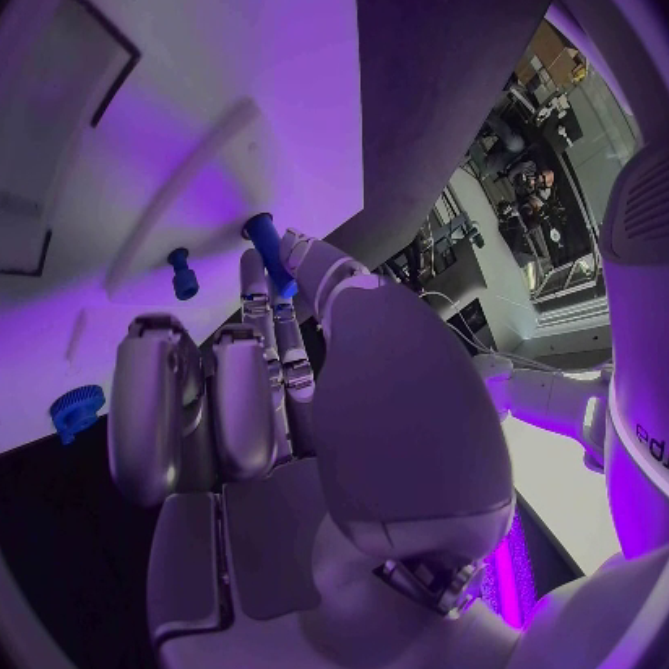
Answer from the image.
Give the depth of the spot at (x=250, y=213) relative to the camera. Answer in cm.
About 11.4 cm.

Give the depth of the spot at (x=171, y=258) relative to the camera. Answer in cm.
About 9.4 cm.

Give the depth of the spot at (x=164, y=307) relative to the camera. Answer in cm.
About 12.7 cm.

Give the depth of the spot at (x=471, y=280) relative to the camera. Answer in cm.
About 133.4 cm.

